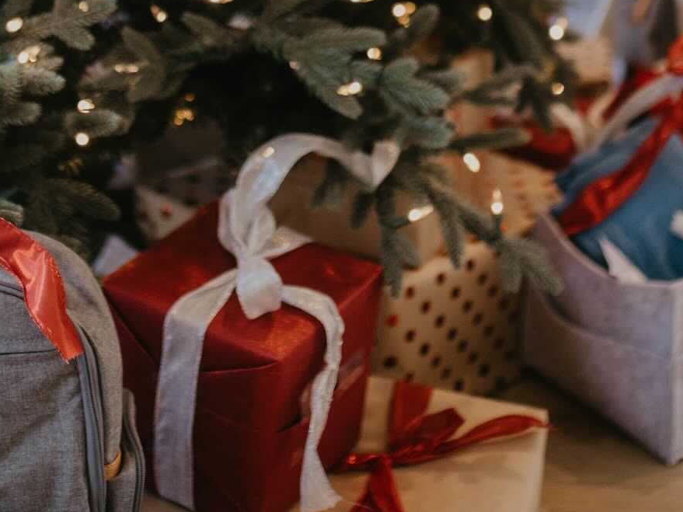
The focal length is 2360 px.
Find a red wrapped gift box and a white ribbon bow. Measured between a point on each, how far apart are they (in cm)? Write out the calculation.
Red wrapped gift box: at (247, 367), depth ≈ 186.8 cm
White ribbon bow: at (257, 302), depth ≈ 190.6 cm
Offset across the image ≈ 4.8 cm
Depth offset = 190.6 - 186.8 = 3.8 cm
Total distance = √(offset across the image² + depth offset²) = √(4.8² + 3.8²) = 6.1 cm
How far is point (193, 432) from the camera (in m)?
1.906
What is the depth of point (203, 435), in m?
1.903
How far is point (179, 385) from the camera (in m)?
1.903
